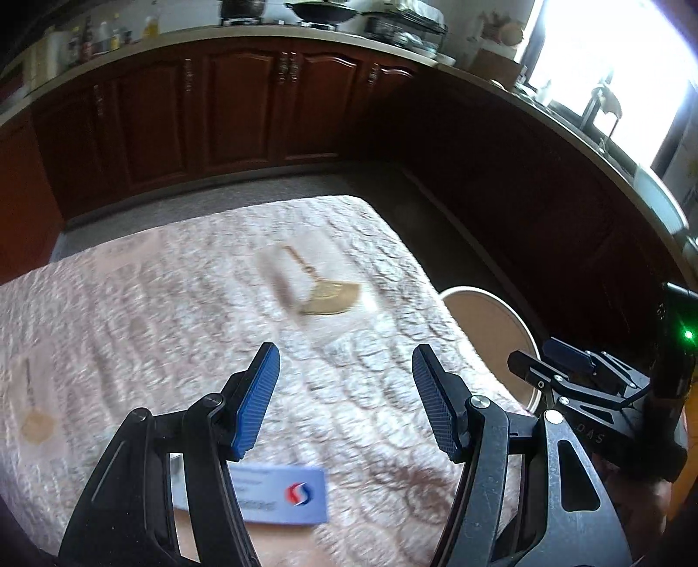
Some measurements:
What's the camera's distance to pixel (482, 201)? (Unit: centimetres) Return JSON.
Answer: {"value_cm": 118.8}
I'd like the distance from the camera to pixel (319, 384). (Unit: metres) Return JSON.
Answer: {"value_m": 0.222}
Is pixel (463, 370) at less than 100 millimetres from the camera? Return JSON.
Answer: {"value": false}
